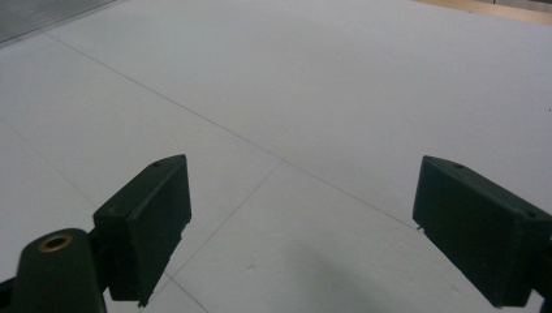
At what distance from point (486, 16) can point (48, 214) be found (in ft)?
1.440

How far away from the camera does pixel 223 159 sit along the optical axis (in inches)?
7.44

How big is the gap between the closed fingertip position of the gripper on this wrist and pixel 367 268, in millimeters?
65

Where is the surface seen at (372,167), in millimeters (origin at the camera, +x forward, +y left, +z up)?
(179, -62, -7)

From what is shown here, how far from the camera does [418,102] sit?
0.219 metres

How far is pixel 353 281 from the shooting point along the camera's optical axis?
0.439 ft

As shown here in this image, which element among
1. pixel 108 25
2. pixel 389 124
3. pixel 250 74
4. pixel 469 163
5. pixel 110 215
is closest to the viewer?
pixel 110 215

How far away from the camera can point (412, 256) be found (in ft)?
0.461

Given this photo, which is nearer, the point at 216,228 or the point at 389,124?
the point at 216,228

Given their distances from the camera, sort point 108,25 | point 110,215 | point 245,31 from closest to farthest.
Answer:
1. point 110,215
2. point 245,31
3. point 108,25

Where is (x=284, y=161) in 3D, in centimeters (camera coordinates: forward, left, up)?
(18.6, -0.6, -0.3)

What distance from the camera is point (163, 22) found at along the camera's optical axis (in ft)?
1.095

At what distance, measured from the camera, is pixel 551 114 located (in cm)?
20.4

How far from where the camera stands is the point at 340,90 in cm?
23.3

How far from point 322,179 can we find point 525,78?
205mm

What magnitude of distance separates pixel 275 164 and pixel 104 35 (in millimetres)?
273

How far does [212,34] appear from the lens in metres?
0.309

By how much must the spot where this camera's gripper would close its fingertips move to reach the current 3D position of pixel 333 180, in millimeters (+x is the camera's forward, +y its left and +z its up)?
(61, -27, -8)

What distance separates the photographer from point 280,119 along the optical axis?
0.213 m

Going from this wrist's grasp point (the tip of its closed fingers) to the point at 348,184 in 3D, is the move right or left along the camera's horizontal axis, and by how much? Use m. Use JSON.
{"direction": "right", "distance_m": 0.035}

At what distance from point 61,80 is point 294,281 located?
0.901 feet

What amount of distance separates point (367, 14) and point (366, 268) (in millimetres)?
294

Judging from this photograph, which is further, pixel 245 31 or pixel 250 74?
pixel 245 31

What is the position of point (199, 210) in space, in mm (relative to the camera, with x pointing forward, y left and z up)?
(164, 44, -32)

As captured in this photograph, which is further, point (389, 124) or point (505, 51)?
point (505, 51)

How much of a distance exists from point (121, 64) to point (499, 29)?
15.13 inches

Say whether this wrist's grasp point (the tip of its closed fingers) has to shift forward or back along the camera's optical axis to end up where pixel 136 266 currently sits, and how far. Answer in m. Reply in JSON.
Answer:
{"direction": "back", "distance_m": 0.047}
